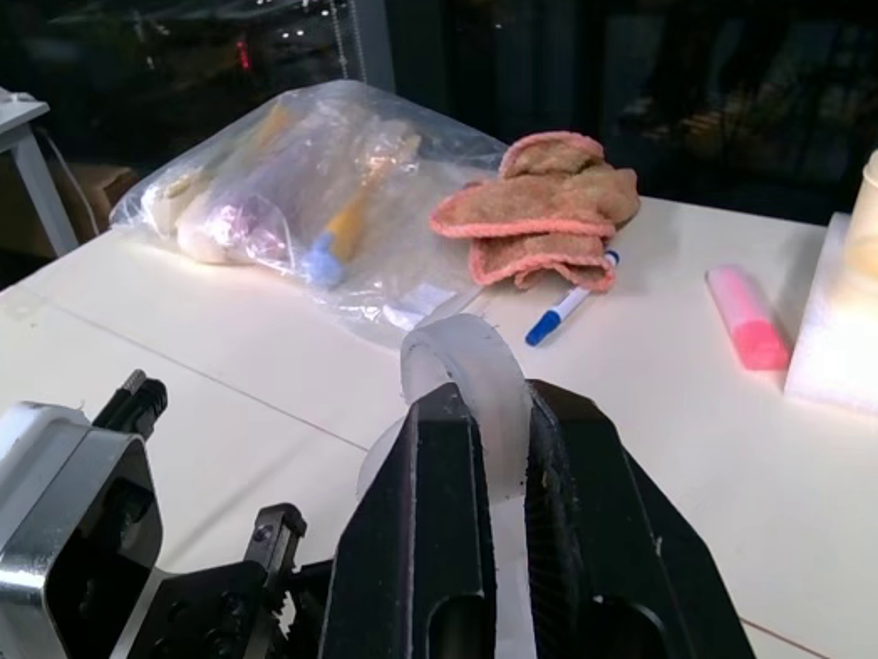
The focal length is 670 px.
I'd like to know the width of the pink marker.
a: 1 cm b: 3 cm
b
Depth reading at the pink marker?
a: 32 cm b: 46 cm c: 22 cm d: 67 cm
b
